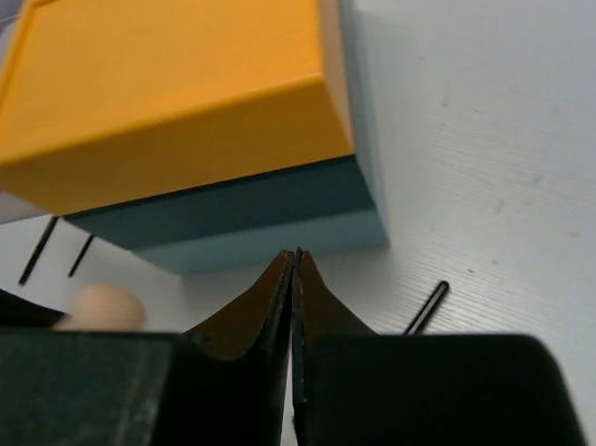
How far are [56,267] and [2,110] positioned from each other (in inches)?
11.66

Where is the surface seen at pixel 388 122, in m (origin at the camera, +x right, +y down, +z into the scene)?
(0.098, -0.110, 0.463)

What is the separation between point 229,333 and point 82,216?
0.29 m

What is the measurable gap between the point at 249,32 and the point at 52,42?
6.18 inches

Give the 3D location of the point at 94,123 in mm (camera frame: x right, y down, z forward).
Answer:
(-115, -57, 244)

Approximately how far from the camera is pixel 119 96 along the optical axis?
0.816 feet

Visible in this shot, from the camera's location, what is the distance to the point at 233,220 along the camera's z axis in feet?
1.13

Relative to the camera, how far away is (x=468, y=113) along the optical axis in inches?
17.17

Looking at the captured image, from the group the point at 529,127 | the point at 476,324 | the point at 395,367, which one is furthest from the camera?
the point at 529,127

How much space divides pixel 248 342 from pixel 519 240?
36.0 centimetres

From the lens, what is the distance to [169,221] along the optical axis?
1.118 feet

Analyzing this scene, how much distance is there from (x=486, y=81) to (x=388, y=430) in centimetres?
48.6

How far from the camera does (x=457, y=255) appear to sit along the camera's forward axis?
0.38 metres

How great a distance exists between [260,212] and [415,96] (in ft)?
0.80

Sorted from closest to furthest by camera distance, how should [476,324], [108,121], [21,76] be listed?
[108,121] → [21,76] → [476,324]

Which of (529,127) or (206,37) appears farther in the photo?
(529,127)

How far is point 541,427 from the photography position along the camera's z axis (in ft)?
0.10

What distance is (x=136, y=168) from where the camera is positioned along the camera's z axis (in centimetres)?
26.9

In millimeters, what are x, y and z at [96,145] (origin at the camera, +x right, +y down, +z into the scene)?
(-114, -44, 245)

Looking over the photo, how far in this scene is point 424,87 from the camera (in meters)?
0.47

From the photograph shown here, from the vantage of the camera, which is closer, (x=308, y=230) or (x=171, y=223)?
(x=171, y=223)

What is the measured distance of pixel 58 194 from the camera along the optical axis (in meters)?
0.29

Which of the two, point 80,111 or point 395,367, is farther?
point 80,111
